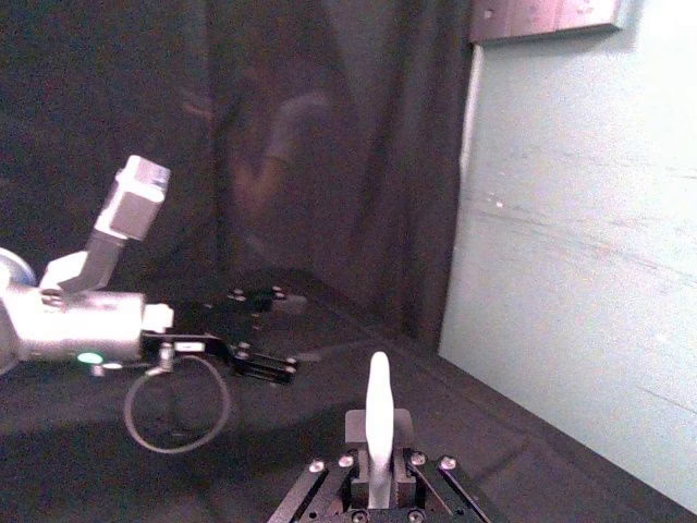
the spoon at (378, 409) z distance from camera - 14.2 cm
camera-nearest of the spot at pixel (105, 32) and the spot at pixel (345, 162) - the spot at pixel (105, 32)
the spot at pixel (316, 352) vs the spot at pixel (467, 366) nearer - the spot at pixel (316, 352)
